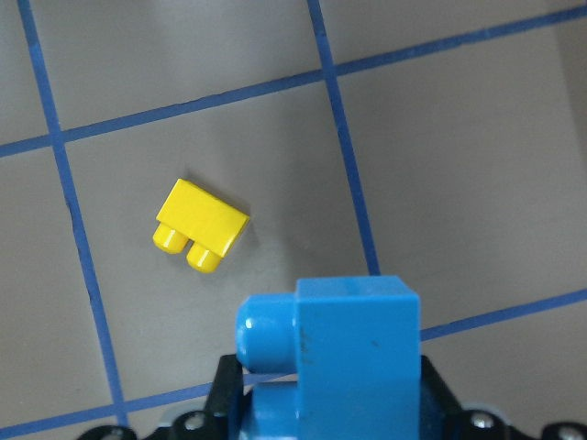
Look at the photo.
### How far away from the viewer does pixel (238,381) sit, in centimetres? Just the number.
14.0

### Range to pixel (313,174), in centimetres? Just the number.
36.8

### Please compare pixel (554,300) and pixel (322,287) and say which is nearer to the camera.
pixel (322,287)

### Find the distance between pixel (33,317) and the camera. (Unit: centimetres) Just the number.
36.4

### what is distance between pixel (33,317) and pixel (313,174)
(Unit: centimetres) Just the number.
27.0

